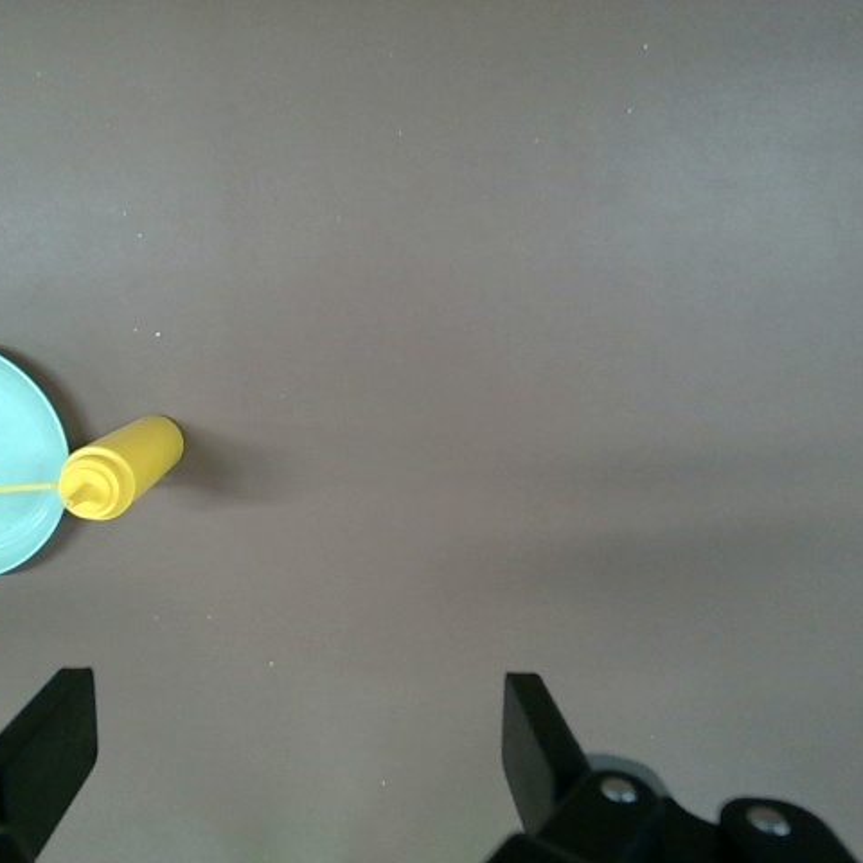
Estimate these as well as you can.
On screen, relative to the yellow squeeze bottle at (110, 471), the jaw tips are lower.
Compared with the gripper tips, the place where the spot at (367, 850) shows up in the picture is lower.
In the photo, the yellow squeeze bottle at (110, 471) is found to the left of the gripper.
